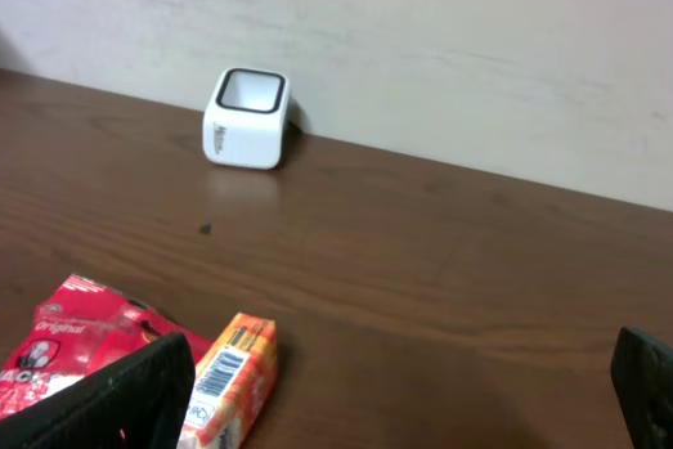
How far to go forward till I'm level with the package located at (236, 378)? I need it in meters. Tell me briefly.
Approx. 0.08 m.
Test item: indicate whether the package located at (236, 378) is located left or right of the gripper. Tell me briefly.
The answer is left.
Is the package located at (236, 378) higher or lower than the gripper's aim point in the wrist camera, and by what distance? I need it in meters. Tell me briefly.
You need 0.09 m down.
